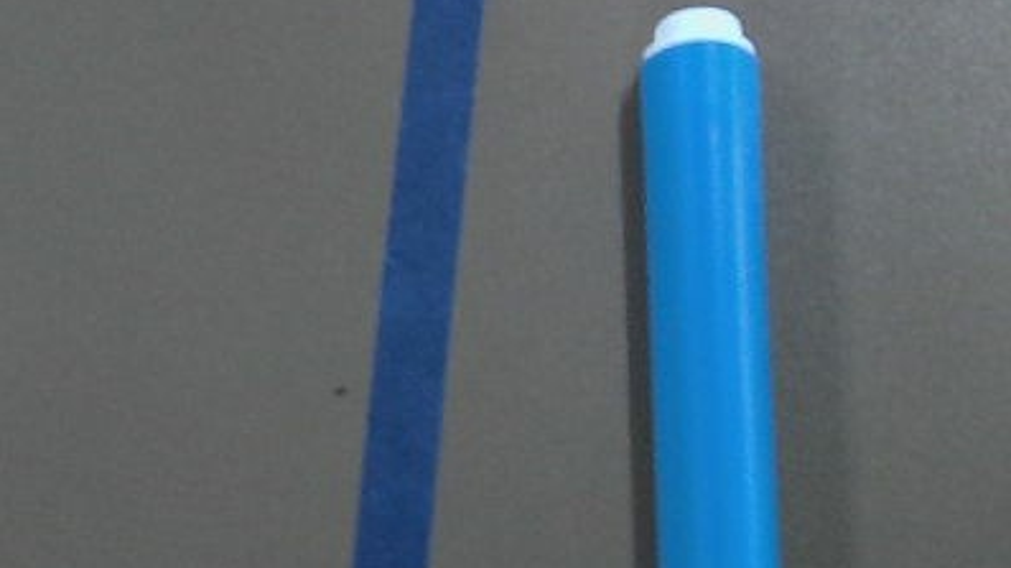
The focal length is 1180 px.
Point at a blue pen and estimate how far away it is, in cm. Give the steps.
Pixel: (699, 75)
Edges: (655, 468), (772, 463)
Size in the image = sqrt((772 - 655)^2 + (468 - 463)^2) = 117 px
True size ≈ 1.5 cm
Depth = focal length * true size / size in the image = 1180 * 1.5 / 117 = 15.1 cm
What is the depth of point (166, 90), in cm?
16.6
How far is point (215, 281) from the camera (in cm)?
16.2
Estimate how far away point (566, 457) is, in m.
0.159
